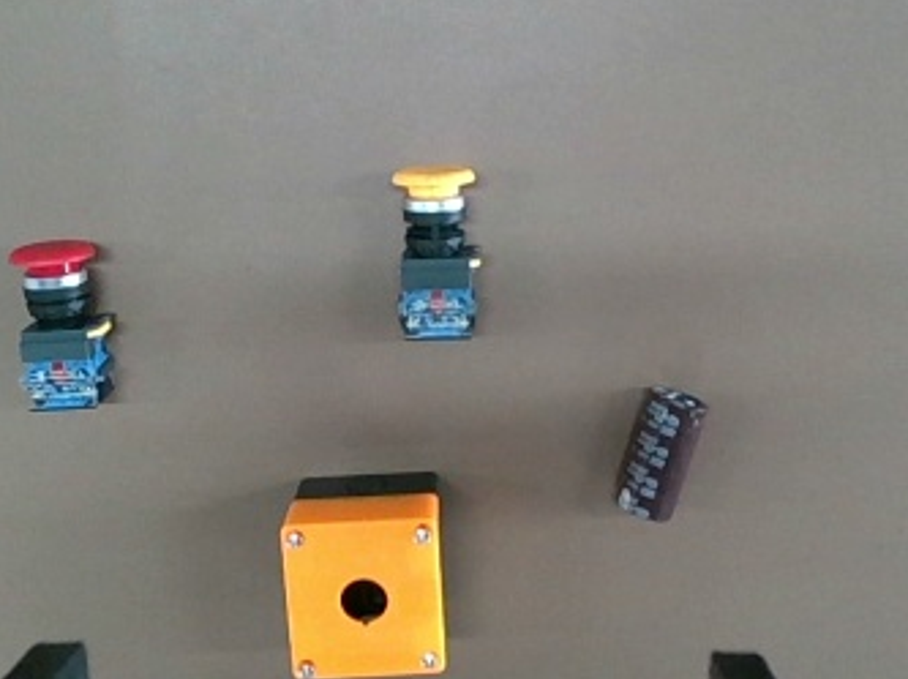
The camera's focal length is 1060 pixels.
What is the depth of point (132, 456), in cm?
53.3
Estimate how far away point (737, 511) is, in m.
0.548
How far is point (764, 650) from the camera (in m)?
0.565
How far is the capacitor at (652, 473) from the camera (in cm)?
53.0
